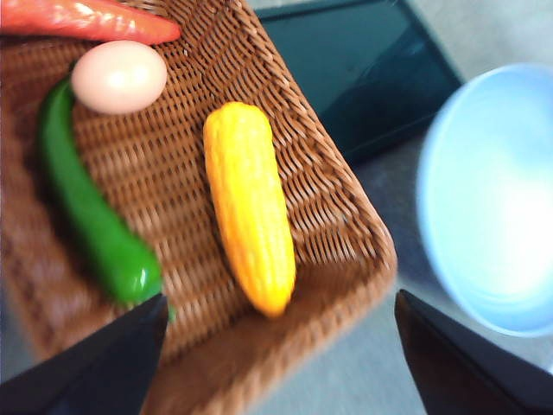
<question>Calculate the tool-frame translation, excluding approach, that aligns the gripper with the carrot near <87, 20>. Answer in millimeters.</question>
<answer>You'd move 126 millimeters to the left and 95 millimeters up.</answer>
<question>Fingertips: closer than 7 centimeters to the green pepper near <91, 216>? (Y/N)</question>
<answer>N</answer>
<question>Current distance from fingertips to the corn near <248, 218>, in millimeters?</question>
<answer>About 118 millimeters.</answer>
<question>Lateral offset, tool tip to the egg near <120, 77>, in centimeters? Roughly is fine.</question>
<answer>10 centimeters to the left, roughly.</answer>
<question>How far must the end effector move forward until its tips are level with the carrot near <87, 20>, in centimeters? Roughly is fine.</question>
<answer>Roughly 17 centimeters ahead of the tips.</answer>
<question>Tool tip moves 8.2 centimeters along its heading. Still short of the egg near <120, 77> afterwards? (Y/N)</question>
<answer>Y</answer>
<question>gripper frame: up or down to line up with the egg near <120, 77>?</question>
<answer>For pointing at the egg near <120, 77>, the required vertical shift in the gripper frame is up.</answer>
